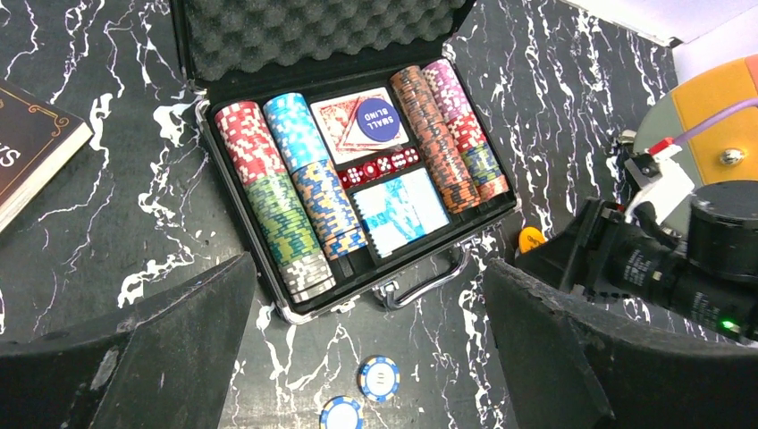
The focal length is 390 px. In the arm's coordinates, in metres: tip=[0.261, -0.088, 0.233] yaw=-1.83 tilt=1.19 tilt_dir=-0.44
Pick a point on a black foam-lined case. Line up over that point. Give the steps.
Black foam-lined case: pixel (264, 48)
Where the gripper would land: (272, 297)
Error right in the image ≈ -0.029 m
Error up in the image ≈ 0.203 m
Image right, in the arm's axes = (cos(yaw), sin(yaw)) = (cos(-1.83), sin(-1.83)) = (-0.256, -0.967)
Image up, in the arm's axes = (-sin(yaw), cos(yaw)) = (0.967, -0.256)
Move = error right × image right + error up × image up = -0.029 × (-0.256, -0.967) + 0.203 × (0.967, -0.256) = (0.204, -0.024) m
Target = tip + move = (0.261, -0.088) + (0.204, -0.024) = (0.465, -0.112) m
Distance to move = √(0.204² + (-0.024)²) = 0.205 m
Lined up already (within 0.02 m)? 0.205 ≥ 0.02, so no
